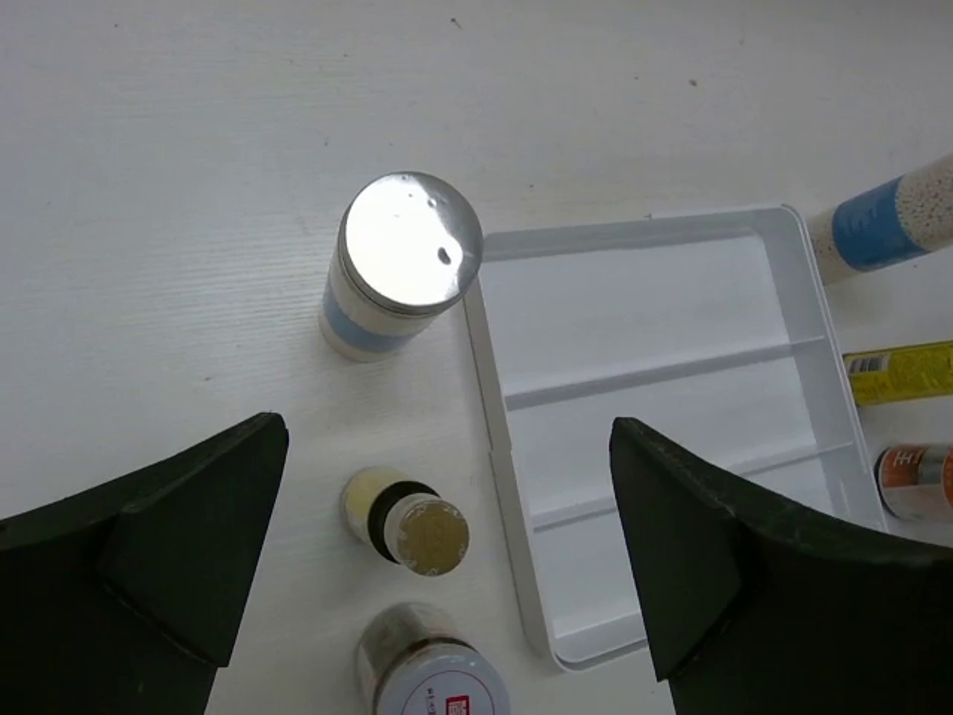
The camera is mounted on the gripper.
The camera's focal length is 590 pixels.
> Sideways move to line up with the white tray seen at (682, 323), please. Round it.
17 centimeters right
> If the gripper moves 46 centimeters in the direction it points, is it still short of the white tray, or not? Write 1 for yes and 0 for no.
0
